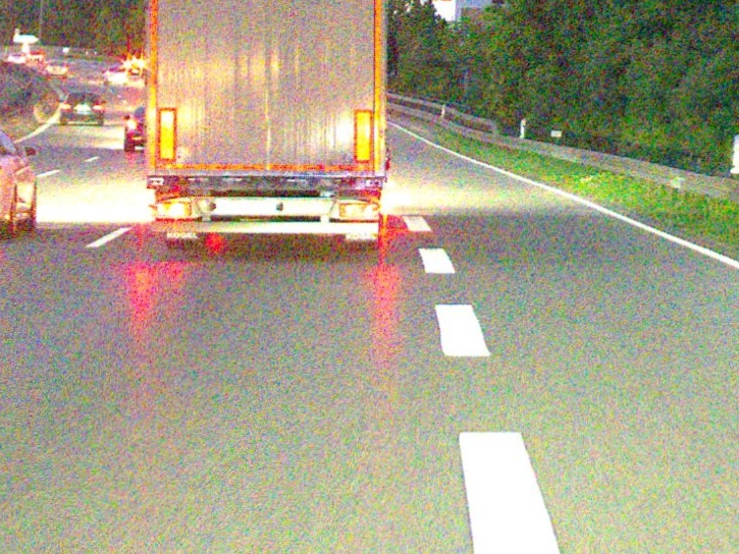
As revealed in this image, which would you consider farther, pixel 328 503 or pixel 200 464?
pixel 200 464

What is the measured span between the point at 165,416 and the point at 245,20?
1818 centimetres

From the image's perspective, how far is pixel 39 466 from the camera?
1521 centimetres

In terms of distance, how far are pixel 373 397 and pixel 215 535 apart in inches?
235

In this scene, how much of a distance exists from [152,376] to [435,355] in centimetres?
263

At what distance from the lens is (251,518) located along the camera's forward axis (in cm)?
1333

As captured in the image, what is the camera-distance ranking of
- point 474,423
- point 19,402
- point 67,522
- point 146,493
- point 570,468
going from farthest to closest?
point 19,402 → point 474,423 → point 570,468 → point 146,493 → point 67,522

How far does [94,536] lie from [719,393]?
7356 mm

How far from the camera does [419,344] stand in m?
23.5

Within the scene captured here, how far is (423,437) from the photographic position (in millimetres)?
16624

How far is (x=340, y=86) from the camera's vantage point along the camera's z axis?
35674 mm

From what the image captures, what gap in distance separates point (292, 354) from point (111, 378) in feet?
7.67

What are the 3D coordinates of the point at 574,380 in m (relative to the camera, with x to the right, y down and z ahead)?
(1.19, 0.60, 20.24)

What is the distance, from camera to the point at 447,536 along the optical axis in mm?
12756

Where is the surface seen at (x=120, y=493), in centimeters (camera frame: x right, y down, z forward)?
(-100, 87, 1418)

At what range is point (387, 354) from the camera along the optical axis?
73.2ft

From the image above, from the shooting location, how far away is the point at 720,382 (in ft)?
66.5

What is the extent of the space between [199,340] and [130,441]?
704cm

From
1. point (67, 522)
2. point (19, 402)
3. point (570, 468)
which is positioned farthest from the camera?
point (19, 402)

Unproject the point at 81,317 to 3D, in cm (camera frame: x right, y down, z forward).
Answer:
(-210, 29, 2564)

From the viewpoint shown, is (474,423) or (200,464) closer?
(200,464)

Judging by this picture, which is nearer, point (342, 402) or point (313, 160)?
point (342, 402)

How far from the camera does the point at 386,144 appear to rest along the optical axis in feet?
117
